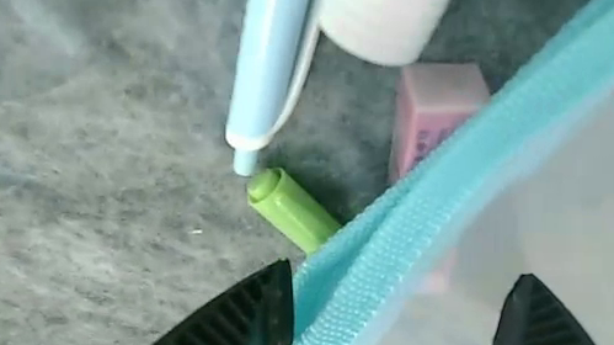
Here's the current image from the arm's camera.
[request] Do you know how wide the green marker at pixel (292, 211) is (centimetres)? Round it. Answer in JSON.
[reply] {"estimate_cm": 1}
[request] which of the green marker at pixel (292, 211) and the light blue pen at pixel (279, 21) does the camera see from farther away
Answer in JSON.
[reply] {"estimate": "green marker"}
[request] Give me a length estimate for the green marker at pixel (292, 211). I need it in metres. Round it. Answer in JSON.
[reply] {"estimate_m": 0.02}
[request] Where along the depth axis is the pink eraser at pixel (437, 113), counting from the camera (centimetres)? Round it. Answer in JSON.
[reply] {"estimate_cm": 10}
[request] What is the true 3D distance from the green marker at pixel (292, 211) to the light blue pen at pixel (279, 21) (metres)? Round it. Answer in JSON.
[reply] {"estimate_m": 0.04}
